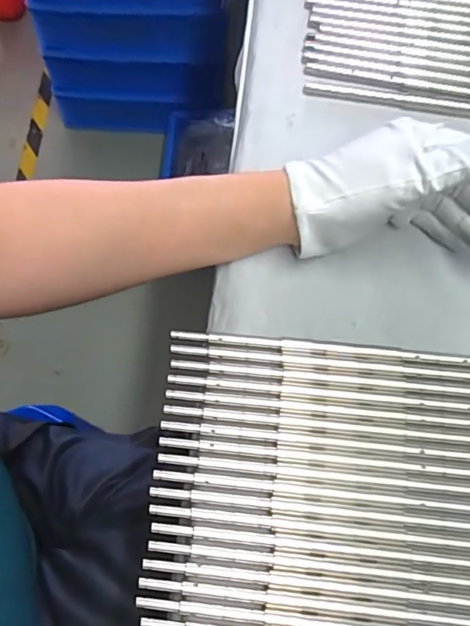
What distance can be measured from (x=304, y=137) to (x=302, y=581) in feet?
1.03

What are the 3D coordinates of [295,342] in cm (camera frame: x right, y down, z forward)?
(3.6, 2.2, 32.9)

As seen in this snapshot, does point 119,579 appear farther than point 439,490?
Yes

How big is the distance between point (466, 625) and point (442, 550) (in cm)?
3.8

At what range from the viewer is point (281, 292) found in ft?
1.15

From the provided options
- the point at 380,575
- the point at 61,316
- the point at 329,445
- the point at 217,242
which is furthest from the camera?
the point at 61,316

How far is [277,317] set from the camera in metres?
0.34

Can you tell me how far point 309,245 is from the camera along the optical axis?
0.35 meters

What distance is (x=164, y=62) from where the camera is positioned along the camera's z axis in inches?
47.83

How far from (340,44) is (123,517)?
0.41m

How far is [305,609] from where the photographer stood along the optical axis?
0.845 feet

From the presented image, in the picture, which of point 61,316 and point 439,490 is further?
point 61,316

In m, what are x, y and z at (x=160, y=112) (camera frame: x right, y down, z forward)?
(-0.188, -0.460, 1.297)

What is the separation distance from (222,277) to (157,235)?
5.6cm

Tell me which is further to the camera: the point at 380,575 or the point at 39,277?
the point at 39,277

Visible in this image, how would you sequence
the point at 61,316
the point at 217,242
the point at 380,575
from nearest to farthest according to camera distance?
1. the point at 380,575
2. the point at 217,242
3. the point at 61,316

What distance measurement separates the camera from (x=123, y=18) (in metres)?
1.14

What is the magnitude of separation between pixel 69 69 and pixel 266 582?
1270 millimetres

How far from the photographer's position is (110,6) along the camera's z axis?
111.8 cm

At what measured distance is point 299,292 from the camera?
351 mm

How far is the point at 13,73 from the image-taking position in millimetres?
1645

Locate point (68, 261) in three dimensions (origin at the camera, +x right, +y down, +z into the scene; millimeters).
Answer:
(-107, -31, 321)

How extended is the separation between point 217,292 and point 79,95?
1.13m
